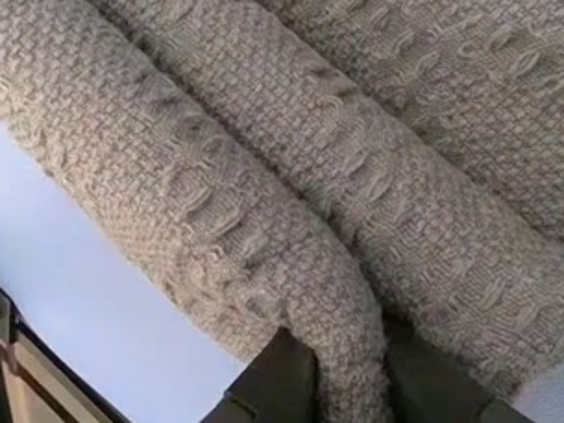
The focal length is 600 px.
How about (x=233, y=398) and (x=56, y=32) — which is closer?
(x=233, y=398)

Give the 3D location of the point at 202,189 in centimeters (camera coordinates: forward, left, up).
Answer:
(10.0, 1.3, 0.4)

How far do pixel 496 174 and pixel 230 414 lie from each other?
0.194 feet

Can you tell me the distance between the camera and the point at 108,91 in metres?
0.104

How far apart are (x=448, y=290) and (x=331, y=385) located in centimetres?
2.5

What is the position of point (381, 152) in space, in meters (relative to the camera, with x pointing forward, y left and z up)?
(0.101, -0.017, 0.010)

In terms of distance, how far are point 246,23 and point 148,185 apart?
0.034 m

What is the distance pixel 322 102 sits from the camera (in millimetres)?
104

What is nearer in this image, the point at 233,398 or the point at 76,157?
the point at 233,398

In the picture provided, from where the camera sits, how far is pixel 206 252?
0.098 metres

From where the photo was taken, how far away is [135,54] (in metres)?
0.110

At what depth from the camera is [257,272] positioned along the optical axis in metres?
0.095

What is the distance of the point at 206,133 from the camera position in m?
0.104

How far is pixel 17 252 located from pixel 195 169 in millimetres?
106

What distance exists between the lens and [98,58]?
0.106 m

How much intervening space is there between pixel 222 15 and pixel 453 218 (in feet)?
0.178

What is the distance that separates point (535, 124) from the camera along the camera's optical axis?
0.306ft

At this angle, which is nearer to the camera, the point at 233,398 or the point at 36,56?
the point at 233,398

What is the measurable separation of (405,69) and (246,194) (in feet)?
0.112

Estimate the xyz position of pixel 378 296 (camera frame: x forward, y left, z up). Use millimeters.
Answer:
(103, -17, -15)

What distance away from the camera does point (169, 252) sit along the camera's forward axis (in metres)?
0.101
